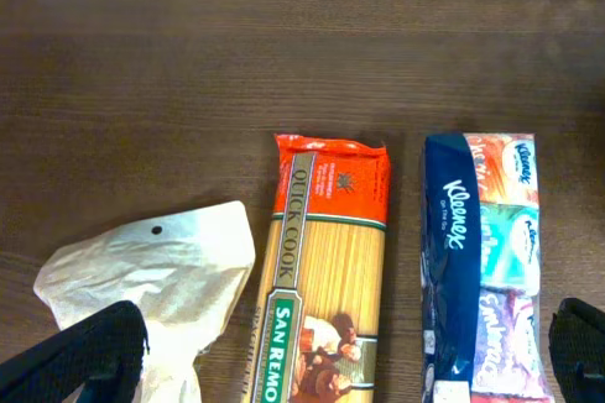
Input: What horizontal-and-vertical displacement aligns the gripper with the orange spaghetti pack at (311, 365)? Answer in a sentence.
Output: Go 29 mm left and 141 mm down.
Input: Does the plain white pouch lie closer than 400 mm to the tips of the claw? Return a boolean.
Output: true
Input: What is the projected distance from the fingertips to the orange spaghetti pack at (311, 365) along the approach direction? Answer in a sentence.
Output: That'd be 103 mm.
